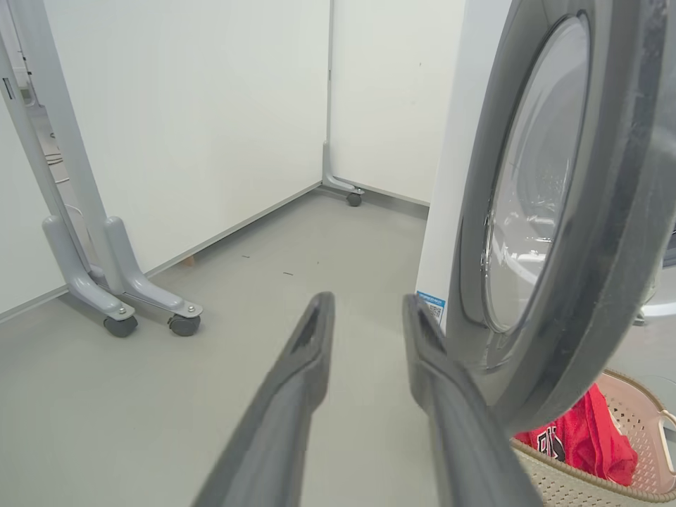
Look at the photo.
The scene depth at point [173, 117] is 834 mm.
The scene depth at point [202, 31] is 824 mm.
The scene depth at point [74, 374] is 617 mm.
The scene depth at point [17, 17] is 606 mm.
The scene depth at point [205, 426] is 555 mm.
The scene depth at point [8, 403] is 560 mm.
